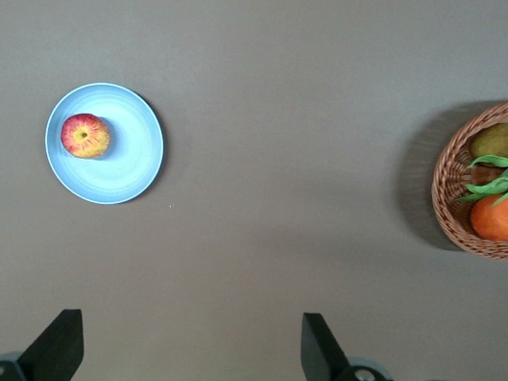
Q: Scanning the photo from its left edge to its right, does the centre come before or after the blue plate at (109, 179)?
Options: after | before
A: after
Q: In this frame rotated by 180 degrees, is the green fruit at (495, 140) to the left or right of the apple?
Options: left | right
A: left
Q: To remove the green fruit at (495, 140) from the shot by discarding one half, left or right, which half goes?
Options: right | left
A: right
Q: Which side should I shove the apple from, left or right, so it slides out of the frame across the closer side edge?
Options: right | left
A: right
